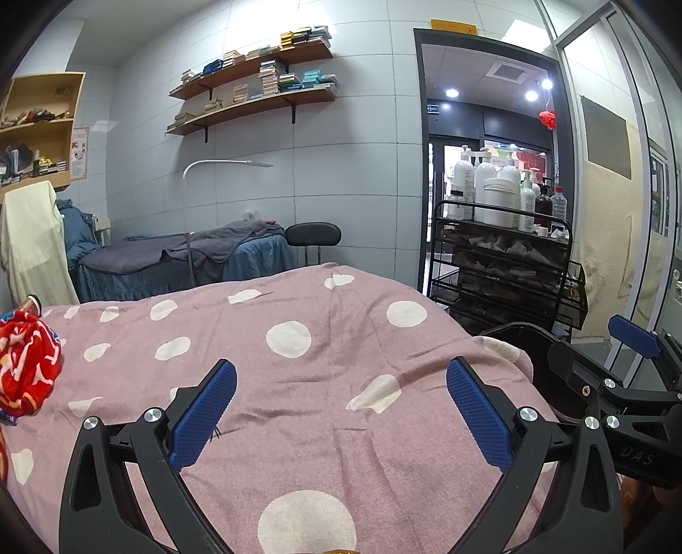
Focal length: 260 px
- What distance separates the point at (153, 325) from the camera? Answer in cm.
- 42.5 cm
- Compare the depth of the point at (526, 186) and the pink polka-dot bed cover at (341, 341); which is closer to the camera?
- the pink polka-dot bed cover at (341, 341)
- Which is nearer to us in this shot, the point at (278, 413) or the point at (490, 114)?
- the point at (278, 413)
